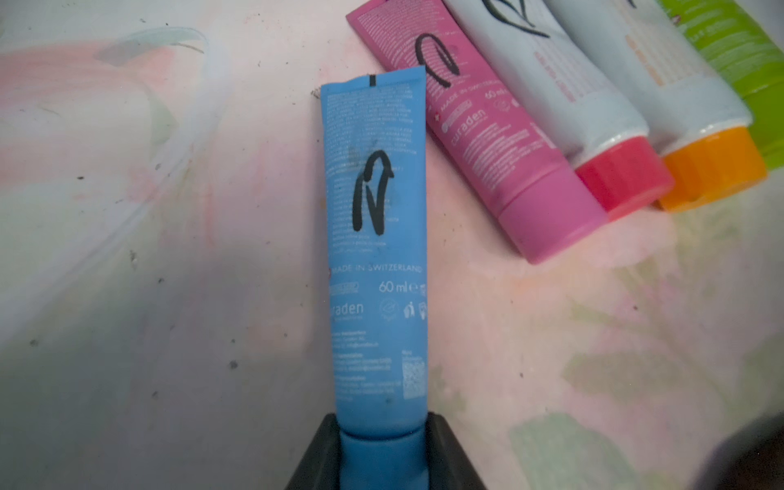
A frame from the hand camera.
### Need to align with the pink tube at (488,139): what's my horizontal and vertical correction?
right: 0.039 metres, up: 0.079 metres

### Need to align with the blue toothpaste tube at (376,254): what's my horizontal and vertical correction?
left: 0.003 metres, up: 0.049 metres

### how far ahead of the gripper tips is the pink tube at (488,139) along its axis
about 0.049 metres

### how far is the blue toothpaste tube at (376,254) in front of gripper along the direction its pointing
about 0.018 metres

